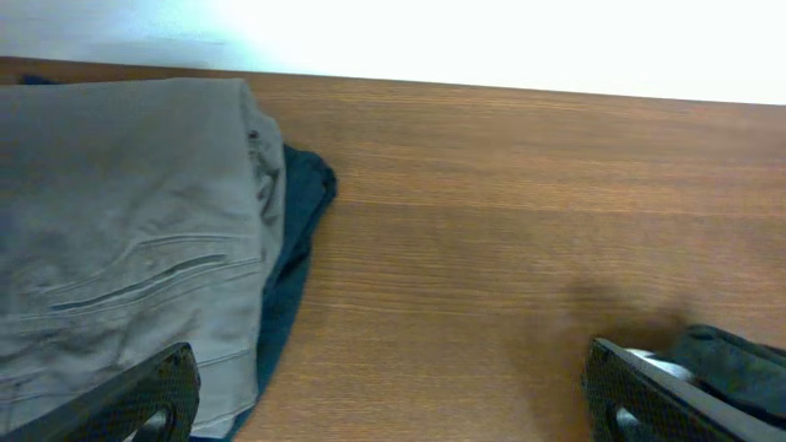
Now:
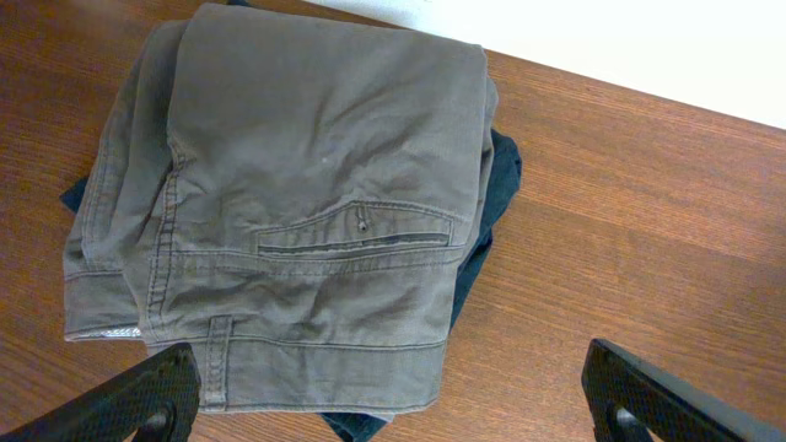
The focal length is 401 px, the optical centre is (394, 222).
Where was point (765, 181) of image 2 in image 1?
[558, 138]
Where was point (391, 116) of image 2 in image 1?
[155, 160]
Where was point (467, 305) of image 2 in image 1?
[302, 311]
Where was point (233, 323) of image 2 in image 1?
[17, 385]
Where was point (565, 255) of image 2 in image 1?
[389, 245]
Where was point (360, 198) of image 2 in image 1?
[144, 239]
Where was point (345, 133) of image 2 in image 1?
[120, 184]
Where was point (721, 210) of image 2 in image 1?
[524, 172]
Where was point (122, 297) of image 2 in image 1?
out of view
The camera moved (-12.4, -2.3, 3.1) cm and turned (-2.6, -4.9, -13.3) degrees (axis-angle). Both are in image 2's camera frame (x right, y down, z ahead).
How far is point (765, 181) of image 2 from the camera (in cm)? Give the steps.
Match in image 1: (558, 138)
Lens distortion: small
With the camera's turn undone = (558, 138) rotated by (2.6, 4.9, 13.3) degrees = (619, 161)
Disparity in x = 619 - 765 = -146 px
Pixels from centre = 619 - 394 = 225 px
Depth = (focal length · move right - pixels from centre · move ahead) / disparity = (401 · (-12.4) - 225 · 3.1) / (-146) = (-4972.4 - 697.5) / (-146) = -5669.9 / (-146) = 38.8 cm
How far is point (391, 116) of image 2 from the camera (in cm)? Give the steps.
Match in image 1: (155, 160)
Lens distortion: small
With the camera's turn undone = (155, 160) rotated by (2.6, 4.9, 13.3) degrees = (218, 97)
Disparity in x = 218 - 391 = -173 px
Pixels from centre = 218 - 394 = -176 px
Depth = (focal length · move right - pixels from centre · move ahead) / disparity = (401 · (-12.4) - (-176) · 3.1) / (-173) = (-4972.4 - (-545.6)) / (-173) = -4426.8 / (-173) = 25.6 cm
